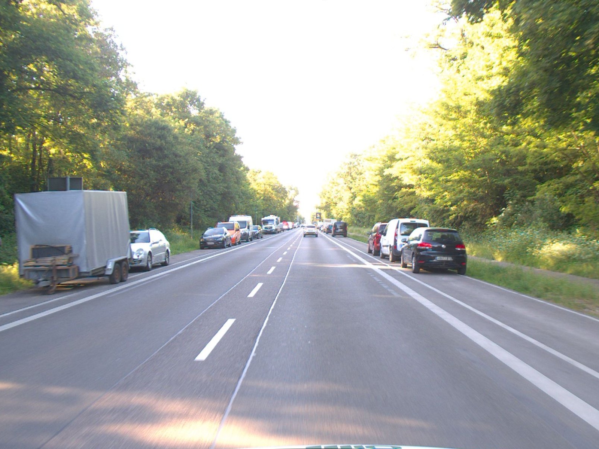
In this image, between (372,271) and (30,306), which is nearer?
(30,306)

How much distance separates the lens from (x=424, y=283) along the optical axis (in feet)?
51.5

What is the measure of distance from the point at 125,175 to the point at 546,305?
151 feet

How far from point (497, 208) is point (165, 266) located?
926 inches

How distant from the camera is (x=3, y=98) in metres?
23.3

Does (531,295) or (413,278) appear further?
(413,278)

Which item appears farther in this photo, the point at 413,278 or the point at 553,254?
the point at 553,254

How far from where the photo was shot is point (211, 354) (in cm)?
704

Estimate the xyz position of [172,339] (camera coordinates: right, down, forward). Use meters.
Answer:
(-1.70, 1.47, 8.16)

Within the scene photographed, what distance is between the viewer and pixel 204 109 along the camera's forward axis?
75940 millimetres

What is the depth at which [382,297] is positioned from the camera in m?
12.4

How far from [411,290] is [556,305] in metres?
3.30

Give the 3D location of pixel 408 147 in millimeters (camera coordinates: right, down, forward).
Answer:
(10824, -7240, 59708)

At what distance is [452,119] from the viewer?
137 feet

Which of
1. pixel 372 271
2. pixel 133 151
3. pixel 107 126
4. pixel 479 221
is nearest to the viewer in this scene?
pixel 372 271

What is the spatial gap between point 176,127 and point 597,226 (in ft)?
154

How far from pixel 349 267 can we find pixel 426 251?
9.42 ft

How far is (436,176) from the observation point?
129ft

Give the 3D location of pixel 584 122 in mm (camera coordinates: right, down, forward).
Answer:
(8450, -2873, 17577)

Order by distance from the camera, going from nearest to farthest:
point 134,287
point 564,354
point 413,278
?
1. point 564,354
2. point 134,287
3. point 413,278

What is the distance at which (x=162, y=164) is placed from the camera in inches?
1979

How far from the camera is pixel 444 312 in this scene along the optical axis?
10482 mm

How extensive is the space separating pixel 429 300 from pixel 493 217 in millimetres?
27720
